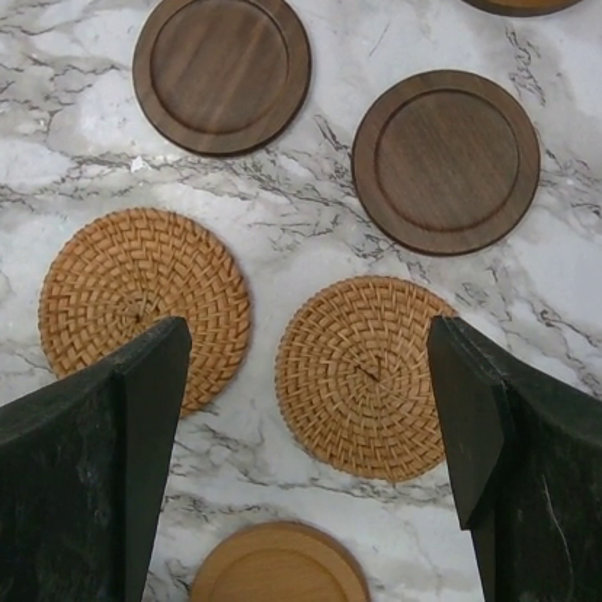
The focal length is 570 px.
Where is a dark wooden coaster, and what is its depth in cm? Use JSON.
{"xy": [223, 57], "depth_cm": 28.2}
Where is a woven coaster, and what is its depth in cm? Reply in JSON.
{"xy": [143, 266], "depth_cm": 28.3}
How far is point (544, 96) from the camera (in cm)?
27.9
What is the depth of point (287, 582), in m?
0.276
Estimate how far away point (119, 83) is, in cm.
29.2
